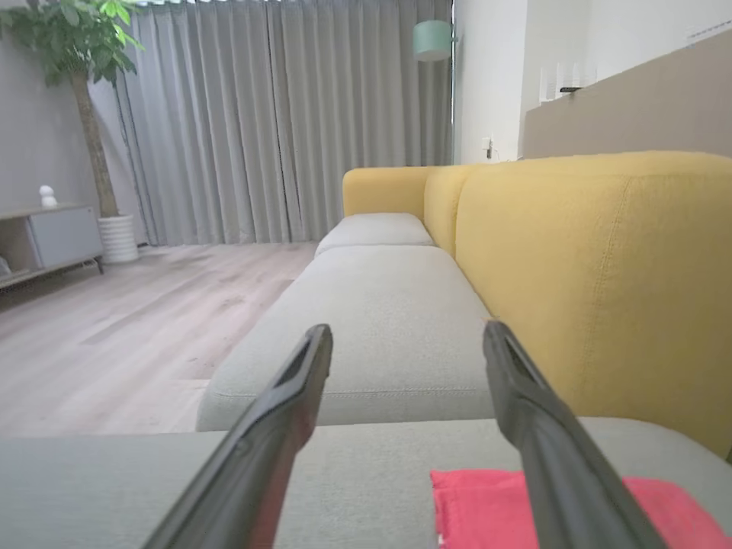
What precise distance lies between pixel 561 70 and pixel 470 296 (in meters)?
1.21

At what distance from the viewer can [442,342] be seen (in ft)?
2.18

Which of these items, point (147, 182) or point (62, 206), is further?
point (147, 182)

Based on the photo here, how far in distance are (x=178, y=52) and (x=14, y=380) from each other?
3.07 m

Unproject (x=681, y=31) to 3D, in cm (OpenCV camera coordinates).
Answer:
(88.9, -69.4, 99.4)

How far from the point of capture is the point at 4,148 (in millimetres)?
2493

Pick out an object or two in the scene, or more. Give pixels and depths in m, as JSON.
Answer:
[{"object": "potted plant", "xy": [83, 46], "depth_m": 2.688}, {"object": "low cabinet", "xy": [7, 243], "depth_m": 2.285}]

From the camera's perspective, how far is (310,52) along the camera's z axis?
336.4 centimetres

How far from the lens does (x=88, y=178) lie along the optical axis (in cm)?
315.6

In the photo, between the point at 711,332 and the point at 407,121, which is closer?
the point at 711,332

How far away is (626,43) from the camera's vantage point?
1.25m

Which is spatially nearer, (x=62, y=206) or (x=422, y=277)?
(x=422, y=277)

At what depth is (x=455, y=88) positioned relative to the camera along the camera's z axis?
3.21 metres

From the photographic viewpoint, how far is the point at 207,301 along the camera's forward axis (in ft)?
6.86

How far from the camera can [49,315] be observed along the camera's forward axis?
79.69 inches

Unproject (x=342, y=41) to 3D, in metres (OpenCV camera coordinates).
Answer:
(-0.188, -1.962, 3.327)

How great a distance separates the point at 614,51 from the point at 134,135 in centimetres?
376.9

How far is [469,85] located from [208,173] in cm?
241.6
